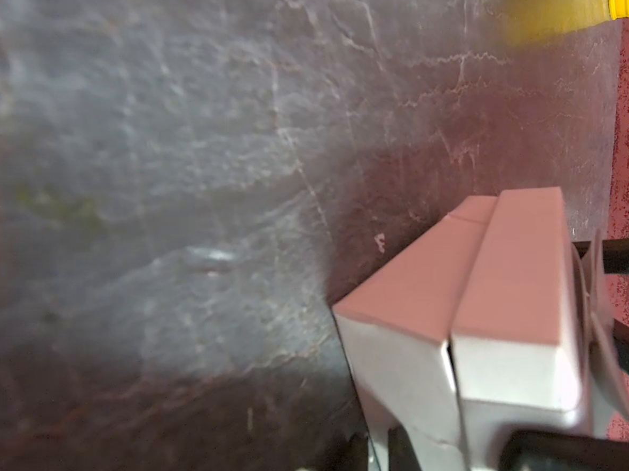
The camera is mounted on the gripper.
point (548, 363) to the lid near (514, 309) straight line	0.011m
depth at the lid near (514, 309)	0.065m
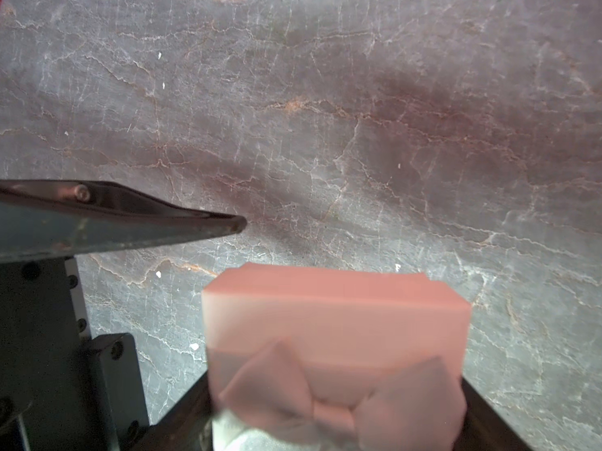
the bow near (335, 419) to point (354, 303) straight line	0.029m
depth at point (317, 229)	0.246m
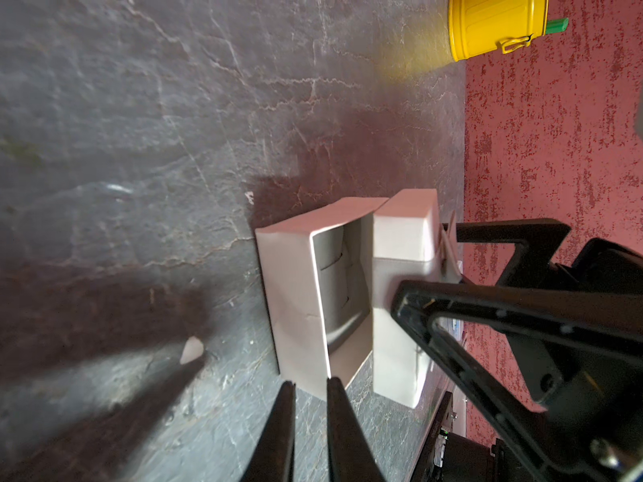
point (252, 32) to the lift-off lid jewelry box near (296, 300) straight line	0.107m
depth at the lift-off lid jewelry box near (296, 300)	0.112m
